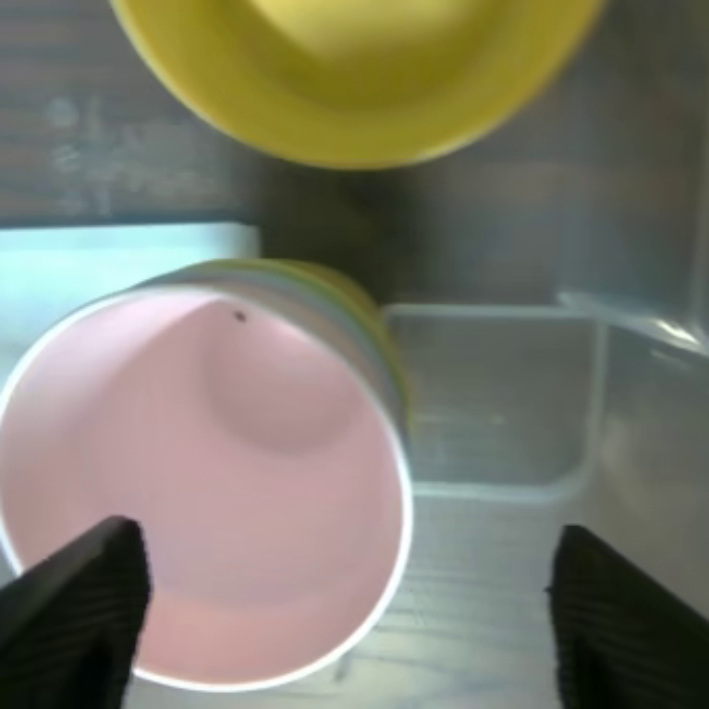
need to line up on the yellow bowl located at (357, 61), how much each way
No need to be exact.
Right: 4 mm; up: 61 mm.

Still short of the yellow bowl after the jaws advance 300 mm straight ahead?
No.

